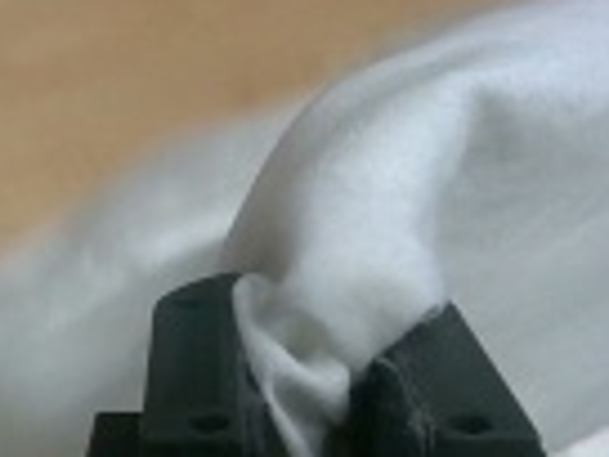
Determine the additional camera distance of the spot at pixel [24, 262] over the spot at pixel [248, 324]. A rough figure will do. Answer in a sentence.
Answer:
Relative to the spot at pixel [248, 324], the spot at pixel [24, 262] is further back by 18 centimeters.
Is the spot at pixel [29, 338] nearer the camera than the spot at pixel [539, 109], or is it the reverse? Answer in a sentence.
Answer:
Between the spot at pixel [29, 338] and the spot at pixel [539, 109], the one more in the foreground is the spot at pixel [539, 109].
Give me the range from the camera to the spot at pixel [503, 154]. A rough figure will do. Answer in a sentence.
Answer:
The estimated depth of the spot at pixel [503, 154] from the camera is 13 centimeters.
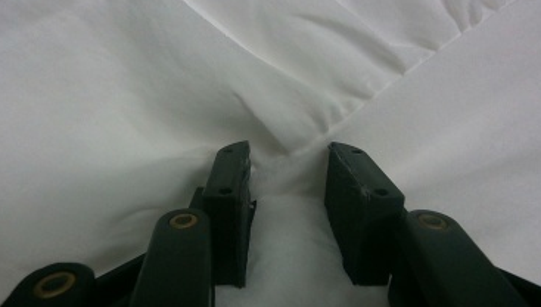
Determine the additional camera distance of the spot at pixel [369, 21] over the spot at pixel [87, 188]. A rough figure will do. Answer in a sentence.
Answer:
Relative to the spot at pixel [87, 188], the spot at pixel [369, 21] is further back by 5 centimeters.
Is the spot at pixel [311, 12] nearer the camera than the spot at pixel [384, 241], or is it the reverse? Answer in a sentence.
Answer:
Between the spot at pixel [311, 12] and the spot at pixel [384, 241], the one more in the foreground is the spot at pixel [384, 241].
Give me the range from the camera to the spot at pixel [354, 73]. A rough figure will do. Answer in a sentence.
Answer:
The estimated depth of the spot at pixel [354, 73] from the camera is 14 centimeters.
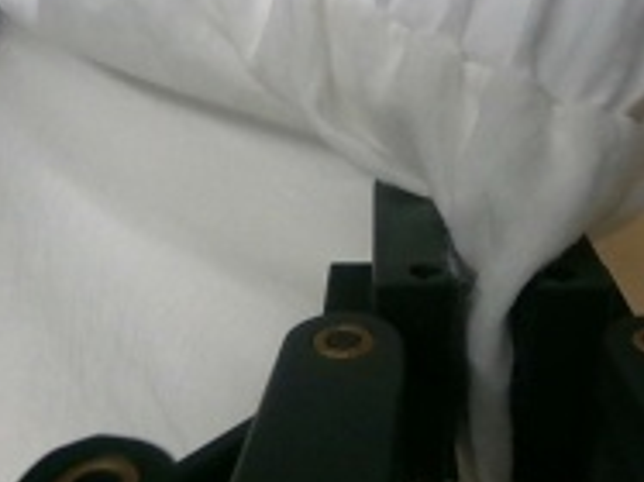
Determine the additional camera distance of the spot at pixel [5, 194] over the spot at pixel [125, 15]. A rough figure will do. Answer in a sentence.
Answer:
Relative to the spot at pixel [125, 15], the spot at pixel [5, 194] is further back by 4 centimeters.
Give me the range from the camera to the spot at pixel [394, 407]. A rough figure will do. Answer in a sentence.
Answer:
The estimated depth of the spot at pixel [394, 407] from the camera is 6 centimeters.
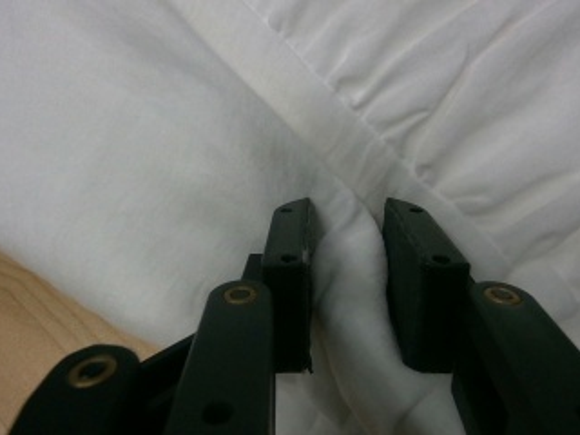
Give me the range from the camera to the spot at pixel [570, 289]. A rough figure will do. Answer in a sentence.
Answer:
The estimated depth of the spot at pixel [570, 289] from the camera is 10 centimeters.
